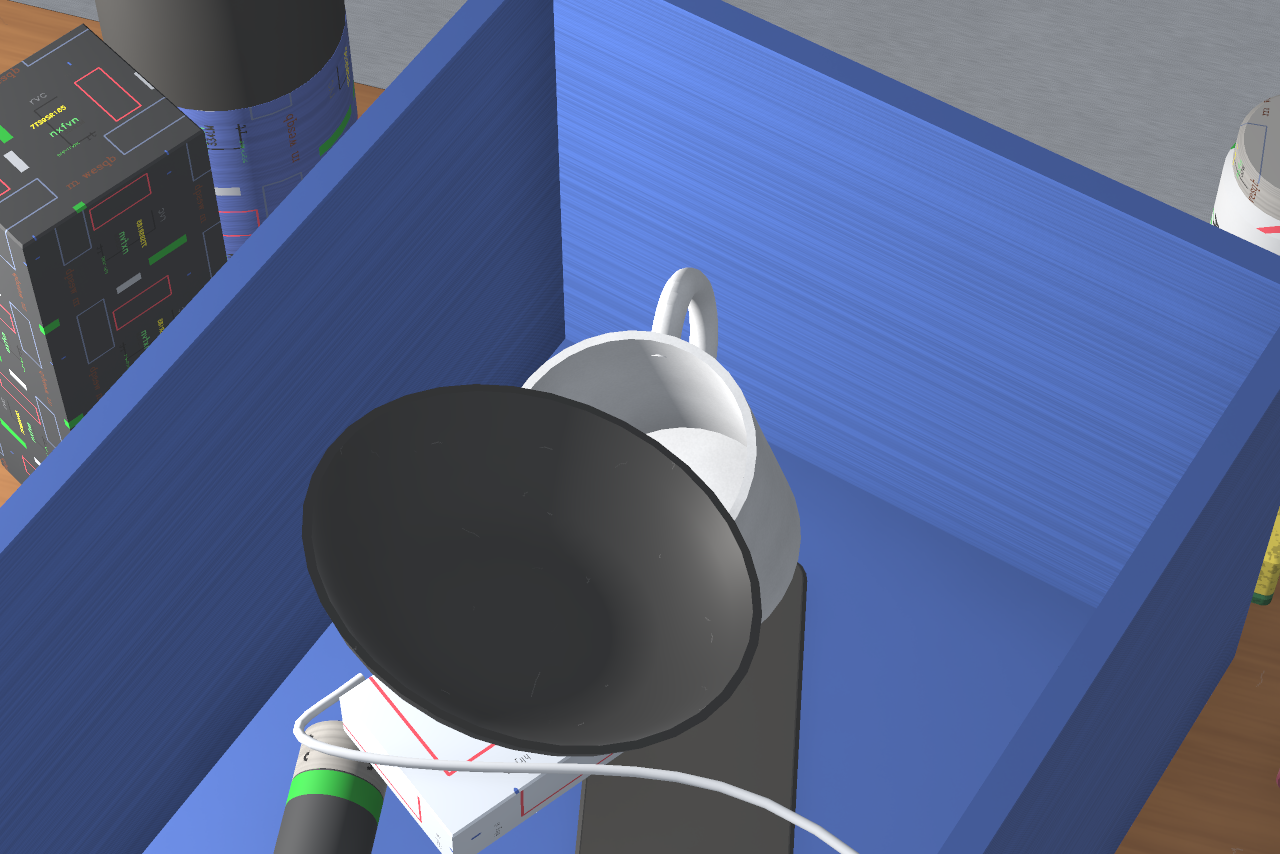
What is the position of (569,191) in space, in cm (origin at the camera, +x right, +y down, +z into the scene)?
(-2.6, -8.8, 112.8)

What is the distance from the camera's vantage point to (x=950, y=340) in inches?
41.75

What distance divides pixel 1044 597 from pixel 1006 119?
1.246 metres

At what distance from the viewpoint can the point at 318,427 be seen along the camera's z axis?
3.406ft

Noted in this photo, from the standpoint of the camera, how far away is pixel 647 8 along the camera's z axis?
40.25 inches

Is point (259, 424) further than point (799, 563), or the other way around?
point (799, 563)

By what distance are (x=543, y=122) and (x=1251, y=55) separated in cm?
139.5

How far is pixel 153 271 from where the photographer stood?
41.12 inches

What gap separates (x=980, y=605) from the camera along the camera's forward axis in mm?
1130

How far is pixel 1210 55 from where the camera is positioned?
2373mm

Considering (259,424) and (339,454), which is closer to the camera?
(339,454)

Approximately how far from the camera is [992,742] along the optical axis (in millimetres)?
1096

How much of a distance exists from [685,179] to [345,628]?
27.2cm

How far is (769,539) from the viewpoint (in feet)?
3.286

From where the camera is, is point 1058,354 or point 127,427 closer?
point 127,427

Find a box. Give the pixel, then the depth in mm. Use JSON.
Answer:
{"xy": [90, 234], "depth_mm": 1007}

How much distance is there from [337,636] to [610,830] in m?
0.133

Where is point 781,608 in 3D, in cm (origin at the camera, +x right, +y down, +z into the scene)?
(5.2, 6.7, 112.0)
